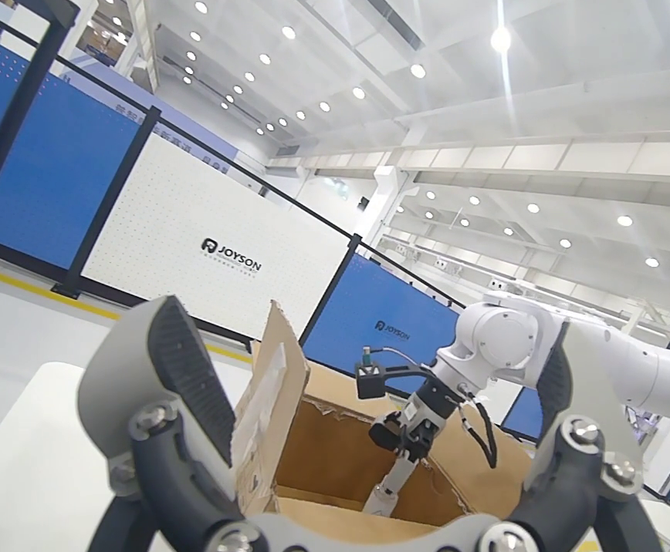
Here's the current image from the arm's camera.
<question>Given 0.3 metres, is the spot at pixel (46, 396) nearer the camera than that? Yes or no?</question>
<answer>no</answer>
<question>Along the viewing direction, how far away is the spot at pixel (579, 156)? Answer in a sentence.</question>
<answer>The camera is 6.46 metres from the spot at pixel (579, 156).</answer>
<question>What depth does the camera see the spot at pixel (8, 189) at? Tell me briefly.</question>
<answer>2.06 metres from the camera.</answer>
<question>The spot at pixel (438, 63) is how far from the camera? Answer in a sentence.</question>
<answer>I'd say 7.11 metres.</answer>
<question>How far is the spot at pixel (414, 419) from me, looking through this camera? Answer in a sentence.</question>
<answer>It's roughly 0.46 metres from the lens.</answer>
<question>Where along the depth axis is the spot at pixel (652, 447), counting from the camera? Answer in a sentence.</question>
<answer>Its depth is about 5.12 metres.</answer>
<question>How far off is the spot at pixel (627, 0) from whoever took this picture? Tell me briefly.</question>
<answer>4.88 metres, roughly.</answer>
